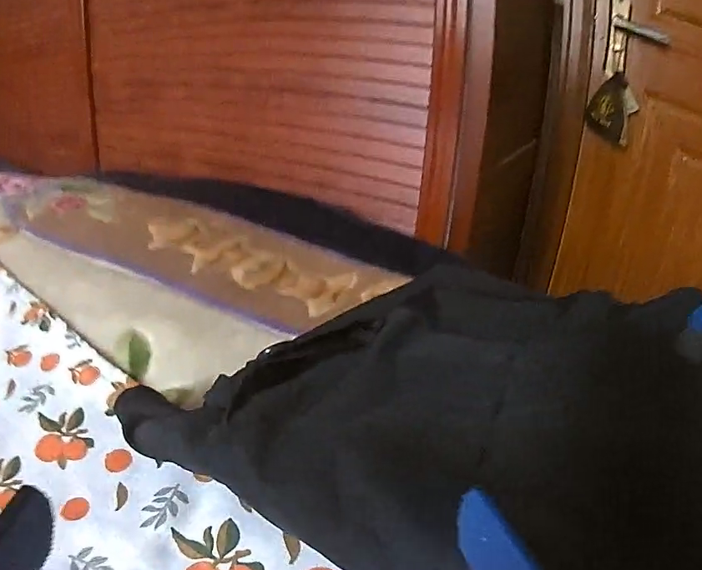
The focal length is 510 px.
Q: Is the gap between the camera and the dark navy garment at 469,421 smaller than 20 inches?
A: yes
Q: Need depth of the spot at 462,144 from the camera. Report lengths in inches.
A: 22.3 inches from the camera.
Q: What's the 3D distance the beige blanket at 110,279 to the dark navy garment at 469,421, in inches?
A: My estimate is 14.9 inches.
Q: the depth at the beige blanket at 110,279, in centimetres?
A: 47.1 centimetres from the camera.
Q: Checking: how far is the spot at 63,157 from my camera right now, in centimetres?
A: I'd say 95.9 centimetres.
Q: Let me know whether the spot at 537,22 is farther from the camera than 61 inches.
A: no
